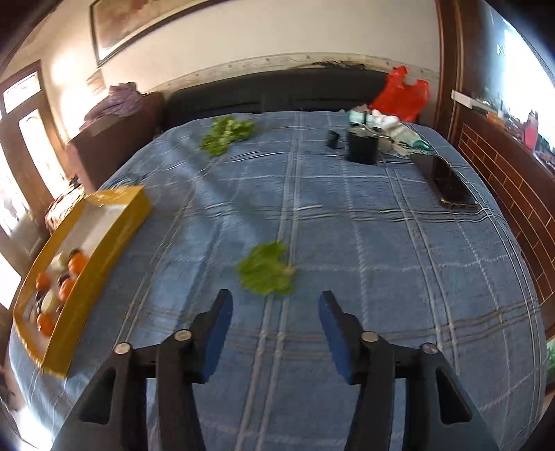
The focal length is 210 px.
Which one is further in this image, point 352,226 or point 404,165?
point 404,165

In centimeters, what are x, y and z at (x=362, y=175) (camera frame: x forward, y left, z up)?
(29.0, -13.3, 9.6)

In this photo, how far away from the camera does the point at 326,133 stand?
0.42 m

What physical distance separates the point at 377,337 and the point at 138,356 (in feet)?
0.32

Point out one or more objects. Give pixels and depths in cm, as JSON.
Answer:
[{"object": "green leaf", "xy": [267, 269], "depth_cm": 20.3}, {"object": "blue cloth", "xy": [381, 260], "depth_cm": 19.9}]

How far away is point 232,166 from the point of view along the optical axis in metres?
0.36

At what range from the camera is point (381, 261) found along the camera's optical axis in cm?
19.8

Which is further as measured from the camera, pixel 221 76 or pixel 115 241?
pixel 221 76

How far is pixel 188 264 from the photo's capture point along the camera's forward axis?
22.5 centimetres

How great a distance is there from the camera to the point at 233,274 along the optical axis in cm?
21.1

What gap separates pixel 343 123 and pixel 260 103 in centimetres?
102.9

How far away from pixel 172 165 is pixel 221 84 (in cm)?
124.6

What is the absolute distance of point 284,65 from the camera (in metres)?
1.18

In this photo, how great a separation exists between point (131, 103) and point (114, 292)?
1476 millimetres

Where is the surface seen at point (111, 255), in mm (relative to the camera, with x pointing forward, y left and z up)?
(231, 224, -21)

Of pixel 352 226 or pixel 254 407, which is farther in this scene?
pixel 352 226

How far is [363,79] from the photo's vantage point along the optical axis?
1013mm

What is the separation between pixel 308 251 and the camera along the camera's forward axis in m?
0.22
